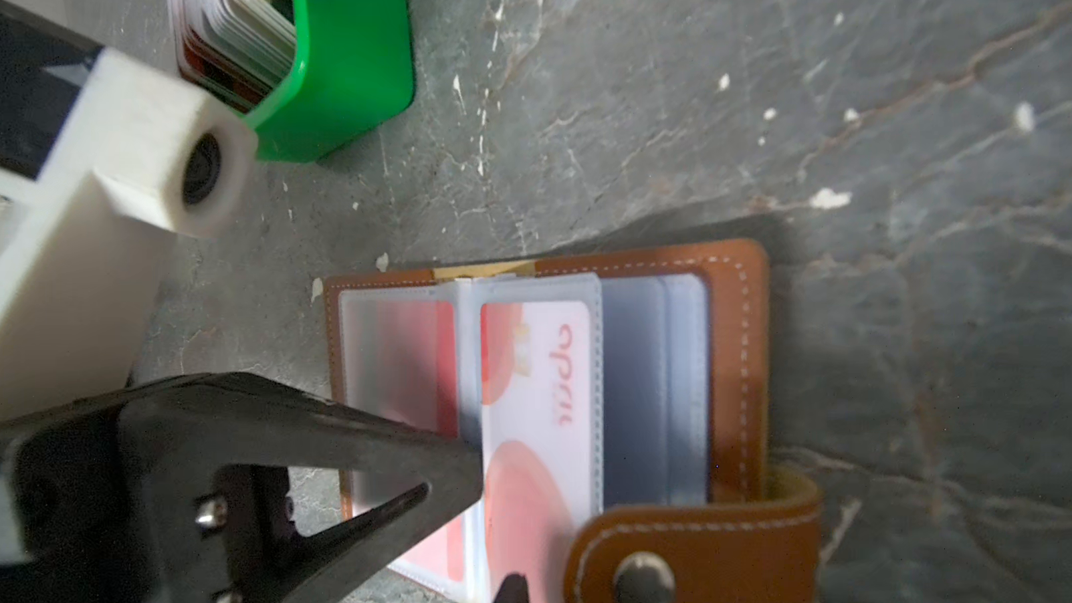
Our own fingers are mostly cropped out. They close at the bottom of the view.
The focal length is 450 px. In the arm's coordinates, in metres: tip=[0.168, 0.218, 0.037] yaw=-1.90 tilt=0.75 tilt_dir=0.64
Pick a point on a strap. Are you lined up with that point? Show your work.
Strap: at (740, 552)
Going straight down, the gripper lands at: (623, 543)
Gap right in the image ~ 0.036 m
Gap up in the image ~ 0.022 m (as if seen from straight overhead; perspective puts the point's pixel below the landing spot)
Image right, in the arm's axes = (cos(yaw), sin(yaw)) = (cos(-1.90), sin(-1.90)) = (-0.323, -0.946)
Image up, in the arm's axes = (-sin(yaw), cos(yaw)) = (0.946, -0.323)
Move = gap right * image right + gap up * image up = 0.036 * (-0.323, -0.946) + 0.022 * (0.946, -0.323) = (0.009, -0.041) m
Goal = tip + move = (0.168, 0.218) + (0.009, -0.041) = (0.177, 0.177) m
Length of the move = sqrt(0.009**2 + (-0.041)**2) = 0.042 m
Lined up (within 0.02 m)? 0.042 >= 0.02, so no
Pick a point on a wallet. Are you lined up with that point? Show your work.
Wallet: at (593, 366)
Going straight down, the gripper lands at: (623, 543)
Gap right in the image ~ 0.003 m
Gap up in the image ~ 0.046 m
Image right, in the arm's axes = (cos(yaw), sin(yaw)) = (cos(-1.90), sin(-1.90)) = (-0.323, -0.946)
Image up, in the arm's axes = (-sin(yaw), cos(yaw)) = (0.946, -0.323)
Move = gap right * image right + gap up * image up = 0.003 * (-0.323, -0.946) + 0.046 * (0.946, -0.323) = (0.043, -0.018) m
Goal = tip + move = (0.168, 0.218) + (0.043, -0.018) = (0.211, 0.200) m
Length of the move = sqrt(0.043**2 + (-0.018)**2) = 0.047 m
Lined up (within 0.02 m)? 0.047 >= 0.02, so no
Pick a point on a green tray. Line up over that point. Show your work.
Green tray: at (348, 84)
Going straight down, the gripper lands at: (623, 543)
Gap right in the image ~ -0.075 m
Gap up in the image ~ 0.117 m
Image right, in the arm's axes = (cos(yaw), sin(yaw)) = (cos(-1.90), sin(-1.90)) = (-0.323, -0.946)
Image up, in the arm's axes = (-sin(yaw), cos(yaw)) = (0.946, -0.323)
Move = gap right * image right + gap up * image up = -0.075 * (-0.323, -0.946) + 0.117 * (0.946, -0.323) = (0.135, 0.033) m
Goal = tip + move = (0.168, 0.218) + (0.135, 0.033) = (0.303, 0.251) m
Length of the move = sqrt(0.135**2 + 0.033**2) = 0.139 m
Lined up before moving (within 0.02 m)? 0.139 >= 0.02, so no
